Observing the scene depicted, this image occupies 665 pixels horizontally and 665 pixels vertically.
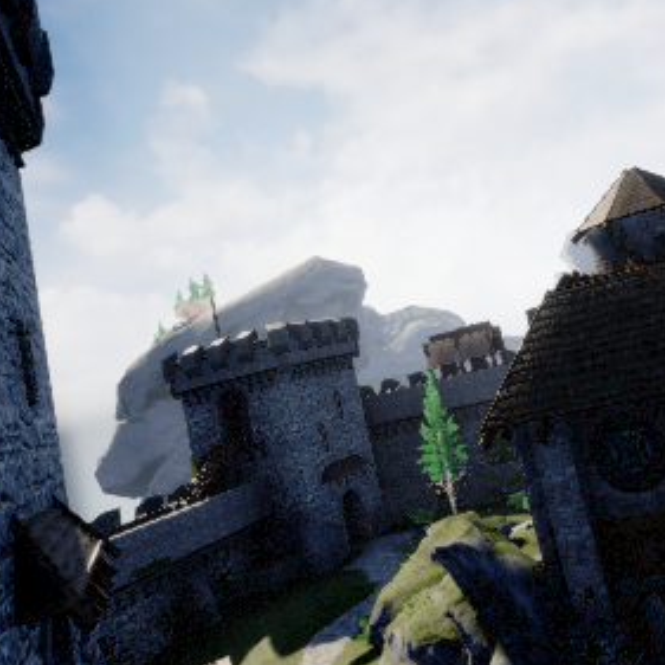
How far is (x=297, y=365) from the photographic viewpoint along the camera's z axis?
5829cm

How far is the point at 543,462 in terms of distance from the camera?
2003 centimetres

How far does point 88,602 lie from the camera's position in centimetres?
1268

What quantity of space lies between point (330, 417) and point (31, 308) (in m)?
44.4

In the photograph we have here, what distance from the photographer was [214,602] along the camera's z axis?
168ft

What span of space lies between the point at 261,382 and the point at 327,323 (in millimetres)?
7242

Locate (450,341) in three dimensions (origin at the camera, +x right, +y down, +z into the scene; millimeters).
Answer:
(10782, 590, 66777)

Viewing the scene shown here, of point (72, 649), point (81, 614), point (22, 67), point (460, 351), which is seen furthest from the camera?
point (460, 351)

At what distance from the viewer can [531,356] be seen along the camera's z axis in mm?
20711

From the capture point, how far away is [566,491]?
19.7m

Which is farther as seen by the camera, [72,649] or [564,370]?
[564,370]

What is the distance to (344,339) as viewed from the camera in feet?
208

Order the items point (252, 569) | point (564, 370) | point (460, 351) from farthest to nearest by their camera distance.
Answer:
1. point (460, 351)
2. point (252, 569)
3. point (564, 370)

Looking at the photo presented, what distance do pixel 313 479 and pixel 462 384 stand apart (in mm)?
15128

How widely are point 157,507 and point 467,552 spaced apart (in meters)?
37.8

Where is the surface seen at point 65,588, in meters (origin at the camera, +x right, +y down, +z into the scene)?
(-3.46, 3.33, 11.69)

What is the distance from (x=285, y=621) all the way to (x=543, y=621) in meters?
28.5

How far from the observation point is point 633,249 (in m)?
29.8

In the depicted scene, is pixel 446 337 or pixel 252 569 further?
pixel 446 337

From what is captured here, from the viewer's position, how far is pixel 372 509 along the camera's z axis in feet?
208

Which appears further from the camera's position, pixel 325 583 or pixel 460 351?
pixel 460 351

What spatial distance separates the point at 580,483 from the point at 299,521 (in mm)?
39686

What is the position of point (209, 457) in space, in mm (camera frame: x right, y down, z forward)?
(-8606, 8907, 61497)
